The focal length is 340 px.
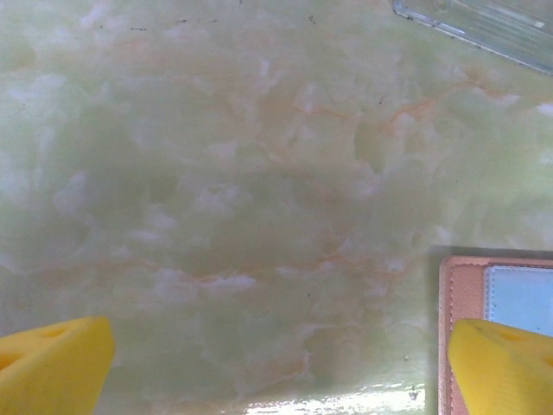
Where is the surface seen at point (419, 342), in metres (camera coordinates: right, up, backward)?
(0.054, -0.051, -0.127)

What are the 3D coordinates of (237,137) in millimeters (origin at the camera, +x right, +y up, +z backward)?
(-15, 26, -127)

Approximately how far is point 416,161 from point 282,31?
74 mm

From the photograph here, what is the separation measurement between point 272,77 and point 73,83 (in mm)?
74

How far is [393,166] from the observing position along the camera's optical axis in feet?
0.44

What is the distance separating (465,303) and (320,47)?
114mm

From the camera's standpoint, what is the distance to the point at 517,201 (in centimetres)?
13.8

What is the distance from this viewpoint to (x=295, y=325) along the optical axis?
0.12m

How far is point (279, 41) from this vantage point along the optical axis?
133 mm

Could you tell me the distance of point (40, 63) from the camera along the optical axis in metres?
0.12

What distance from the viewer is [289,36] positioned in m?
0.13

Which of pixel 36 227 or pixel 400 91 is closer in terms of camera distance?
pixel 36 227

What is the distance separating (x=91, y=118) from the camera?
0.401 feet

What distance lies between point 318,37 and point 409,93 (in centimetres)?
4.3

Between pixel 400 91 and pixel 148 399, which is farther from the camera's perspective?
pixel 400 91

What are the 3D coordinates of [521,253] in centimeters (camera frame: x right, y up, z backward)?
(9.9, -1.9, -13.6)

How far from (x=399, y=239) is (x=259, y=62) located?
0.286 feet

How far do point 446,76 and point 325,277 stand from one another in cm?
9.7

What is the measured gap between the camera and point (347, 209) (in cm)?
12.9

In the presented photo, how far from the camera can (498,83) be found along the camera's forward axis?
5.60 inches
